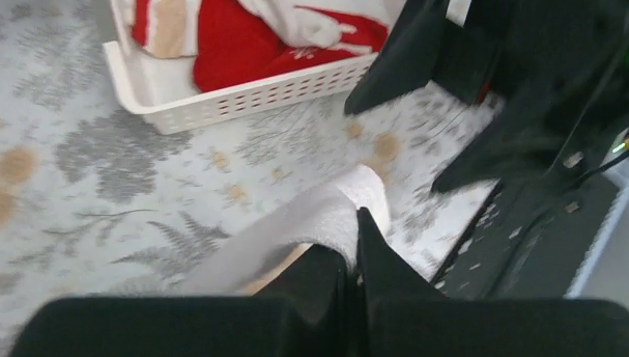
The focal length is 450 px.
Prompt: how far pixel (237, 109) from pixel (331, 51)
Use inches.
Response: Around 4.1 inches

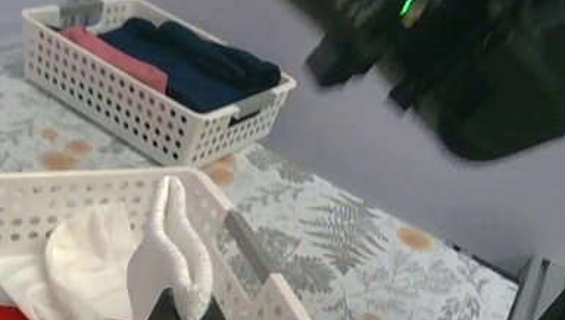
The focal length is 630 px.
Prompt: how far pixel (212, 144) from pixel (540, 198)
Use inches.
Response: Around 15.6 inches

